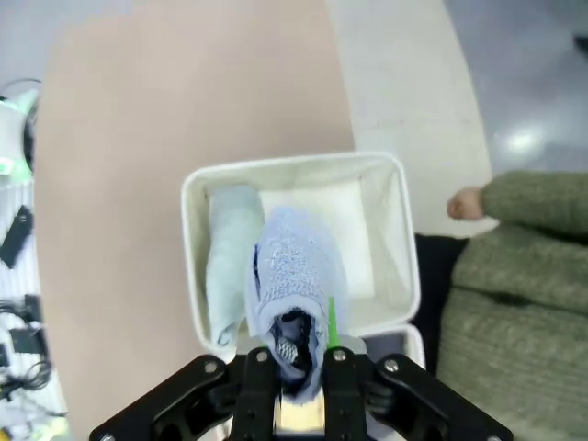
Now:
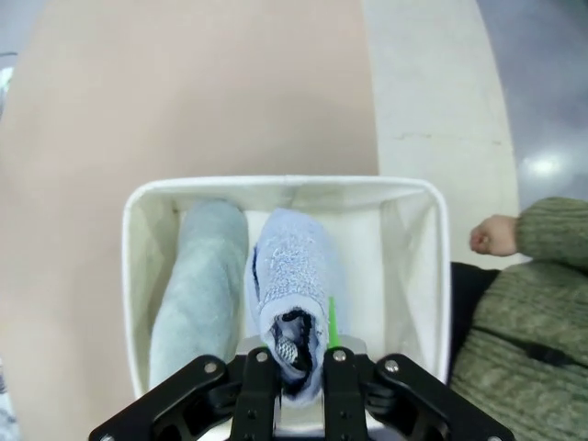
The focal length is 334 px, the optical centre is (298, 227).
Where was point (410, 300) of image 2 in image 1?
[391, 252]
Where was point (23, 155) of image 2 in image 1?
[65, 167]
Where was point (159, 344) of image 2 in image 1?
[214, 290]
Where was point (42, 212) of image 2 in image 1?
[89, 213]
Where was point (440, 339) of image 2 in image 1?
[415, 276]
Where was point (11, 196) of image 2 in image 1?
[56, 202]
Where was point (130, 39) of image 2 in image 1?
[152, 68]
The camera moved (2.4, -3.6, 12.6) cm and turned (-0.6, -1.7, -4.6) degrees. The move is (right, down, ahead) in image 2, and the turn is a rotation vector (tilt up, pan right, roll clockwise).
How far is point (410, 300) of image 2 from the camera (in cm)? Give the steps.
Same point in image 1: (391, 252)
Lens distortion: too large to triangulate
Depth by eye: about 33.6 cm
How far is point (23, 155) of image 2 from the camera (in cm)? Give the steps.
Same point in image 1: (65, 167)
Lens distortion: too large to triangulate
Depth by eye: about 37.5 cm
